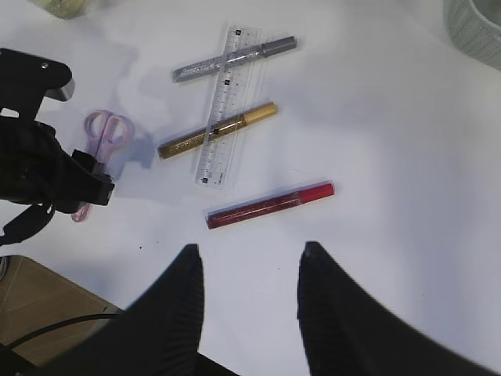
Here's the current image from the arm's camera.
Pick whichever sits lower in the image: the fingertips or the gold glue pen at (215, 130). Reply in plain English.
In the image, the fingertips appear lower than the gold glue pen at (215, 130).
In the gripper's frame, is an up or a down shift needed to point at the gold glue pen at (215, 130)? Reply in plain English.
It's down.
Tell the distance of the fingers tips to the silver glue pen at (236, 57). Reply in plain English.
300 millimeters.
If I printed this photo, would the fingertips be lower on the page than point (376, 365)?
No.
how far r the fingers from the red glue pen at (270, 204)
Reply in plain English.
My estimate: 255 millimeters.
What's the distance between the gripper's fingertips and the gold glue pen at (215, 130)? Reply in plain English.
276 millimeters in a straight line.
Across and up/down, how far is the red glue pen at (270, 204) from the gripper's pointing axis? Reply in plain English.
Go 25 millimeters right and 110 millimeters down.
